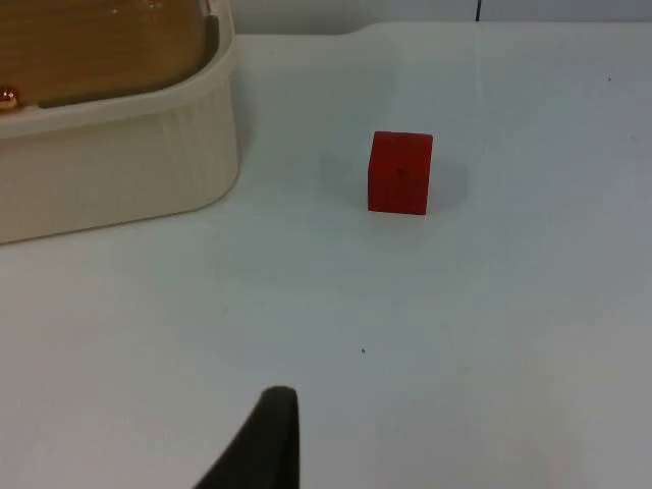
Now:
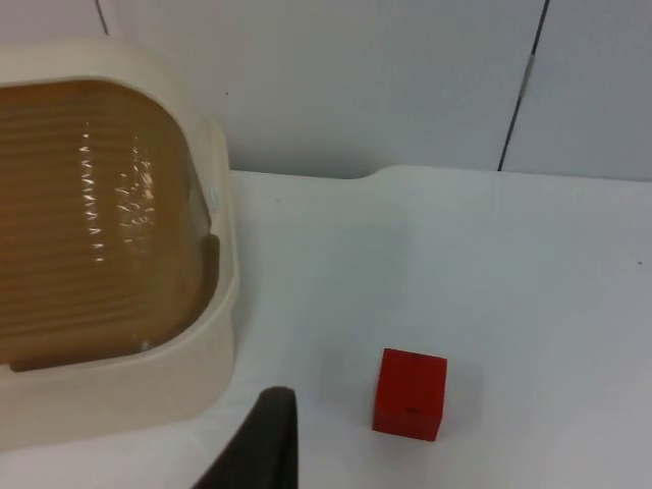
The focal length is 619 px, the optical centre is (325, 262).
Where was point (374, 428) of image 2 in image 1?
[370, 208]
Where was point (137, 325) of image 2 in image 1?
[146, 68]
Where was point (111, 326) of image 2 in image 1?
[124, 67]
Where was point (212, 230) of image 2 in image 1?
[212, 12]
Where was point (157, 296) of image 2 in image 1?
[163, 45]
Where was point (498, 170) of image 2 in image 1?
[476, 20]
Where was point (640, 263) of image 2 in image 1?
[611, 80]
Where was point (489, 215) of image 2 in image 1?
[470, 53]
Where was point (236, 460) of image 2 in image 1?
on the gripper
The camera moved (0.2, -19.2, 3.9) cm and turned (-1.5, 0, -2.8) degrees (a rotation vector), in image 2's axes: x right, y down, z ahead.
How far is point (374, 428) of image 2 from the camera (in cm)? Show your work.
Match in image 1: (370, 208)
Lens distortion: small
Without the rotation = (370, 208) rotated by (1.5, 0, 2.8) degrees = (373, 194)
Parallax in y = 194 − 428 = -234 px
Pixels from centre = 194 − 262 = -68 px
Depth = (focal length × move down − pixels from centre × move ahead) / parallax = (619 × (-19.2) − (-68) × 3.9) / (-234) = (-11884.8 − (-265.2)) / (-234) = -11619.6 / (-234) = 49.7 cm
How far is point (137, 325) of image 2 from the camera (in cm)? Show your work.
Match in image 1: (146, 68)
Lens distortion: small
Without the rotation = (146, 68) rotated by (1.5, 0, 2.8) degrees = (155, 41)
Parallax in y = 41 − 325 = -284 px
Pixels from centre = 41 − 262 = -221 px
Depth = (focal length × move down − pixels from centre × move ahead) / parallax = (619 × (-19.2) − (-221) × 3.9) / (-284) = (-11884.8 − (-861.9)) / (-284) = -11022.9 / (-284) = 38.8 cm
